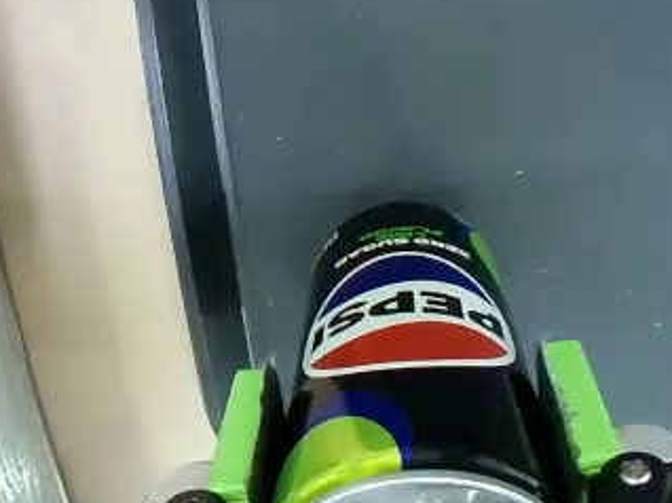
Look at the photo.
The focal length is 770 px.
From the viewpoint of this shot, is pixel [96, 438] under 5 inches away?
No.

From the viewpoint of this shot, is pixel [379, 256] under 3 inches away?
No.

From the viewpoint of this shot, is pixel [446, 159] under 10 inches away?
Yes.

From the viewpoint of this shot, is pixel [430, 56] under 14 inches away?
Yes.

